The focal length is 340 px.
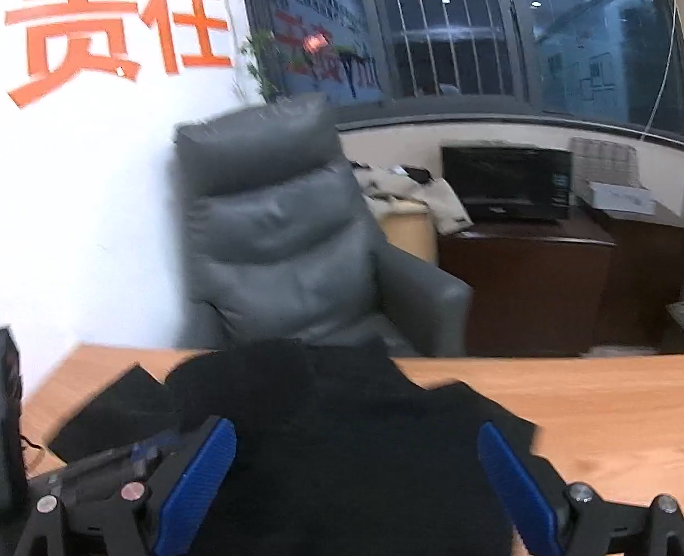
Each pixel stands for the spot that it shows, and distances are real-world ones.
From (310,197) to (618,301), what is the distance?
134.2 cm

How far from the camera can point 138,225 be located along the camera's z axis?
2.915ft

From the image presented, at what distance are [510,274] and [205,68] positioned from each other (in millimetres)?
1430

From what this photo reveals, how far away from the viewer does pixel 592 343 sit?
45.93 inches

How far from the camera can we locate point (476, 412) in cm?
31.5

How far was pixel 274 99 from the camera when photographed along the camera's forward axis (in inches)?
58.63

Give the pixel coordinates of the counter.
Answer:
(648, 425)

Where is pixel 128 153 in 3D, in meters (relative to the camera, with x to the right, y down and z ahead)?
(-0.638, -0.396, 0.828)

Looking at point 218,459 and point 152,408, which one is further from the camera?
point 152,408

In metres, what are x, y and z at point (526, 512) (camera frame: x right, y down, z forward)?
(0.047, 0.057, 0.061)

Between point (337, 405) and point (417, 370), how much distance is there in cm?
11.6

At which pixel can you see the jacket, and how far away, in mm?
(336, 481), 280 mm

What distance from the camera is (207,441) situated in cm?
8.9

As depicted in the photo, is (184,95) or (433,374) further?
(184,95)

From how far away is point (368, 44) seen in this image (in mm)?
1425

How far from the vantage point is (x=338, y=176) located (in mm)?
1038

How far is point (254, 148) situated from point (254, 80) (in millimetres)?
761

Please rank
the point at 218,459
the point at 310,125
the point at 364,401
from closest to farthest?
1. the point at 218,459
2. the point at 364,401
3. the point at 310,125

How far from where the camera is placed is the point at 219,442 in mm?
95
